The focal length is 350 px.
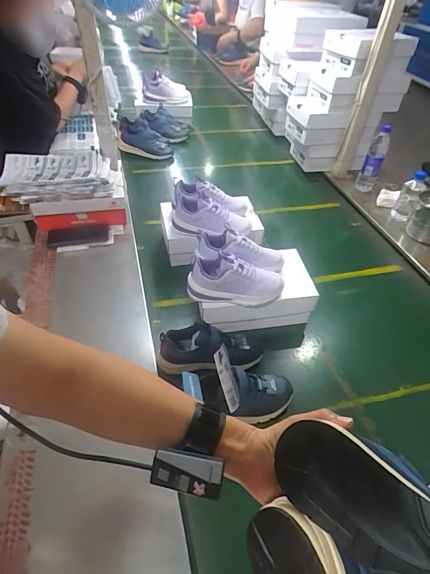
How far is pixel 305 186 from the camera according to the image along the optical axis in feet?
4.367

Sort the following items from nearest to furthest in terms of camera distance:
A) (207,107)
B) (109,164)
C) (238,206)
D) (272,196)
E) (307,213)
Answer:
1. (238,206)
2. (109,164)
3. (307,213)
4. (272,196)
5. (207,107)

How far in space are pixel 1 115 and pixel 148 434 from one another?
143.2 centimetres

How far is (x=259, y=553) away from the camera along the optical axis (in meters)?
0.303

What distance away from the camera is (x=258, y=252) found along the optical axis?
2.577 feet

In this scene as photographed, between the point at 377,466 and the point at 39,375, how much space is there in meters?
0.313

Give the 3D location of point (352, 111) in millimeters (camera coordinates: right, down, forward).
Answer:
(474, -604, 1166)

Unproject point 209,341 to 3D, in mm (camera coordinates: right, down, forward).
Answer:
(-10, 108, 683)

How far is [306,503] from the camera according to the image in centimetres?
28.7

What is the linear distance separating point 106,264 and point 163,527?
26.09 inches

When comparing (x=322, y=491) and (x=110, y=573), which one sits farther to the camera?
(x=110, y=573)

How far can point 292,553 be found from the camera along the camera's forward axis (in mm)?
279

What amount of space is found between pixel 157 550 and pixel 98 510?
14.6 centimetres

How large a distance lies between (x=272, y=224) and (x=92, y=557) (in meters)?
1.113

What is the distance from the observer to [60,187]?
0.936m

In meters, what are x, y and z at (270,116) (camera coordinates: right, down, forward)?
(0.258, -0.793, 1.586)

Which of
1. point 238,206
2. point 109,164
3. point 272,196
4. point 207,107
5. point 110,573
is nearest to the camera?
point 110,573

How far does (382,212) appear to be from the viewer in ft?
3.879

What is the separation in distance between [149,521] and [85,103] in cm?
149.4

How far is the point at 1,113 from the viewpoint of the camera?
4.285 feet

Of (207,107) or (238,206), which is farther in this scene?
(207,107)

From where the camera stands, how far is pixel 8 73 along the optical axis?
114.7cm

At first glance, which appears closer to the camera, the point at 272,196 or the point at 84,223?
the point at 84,223
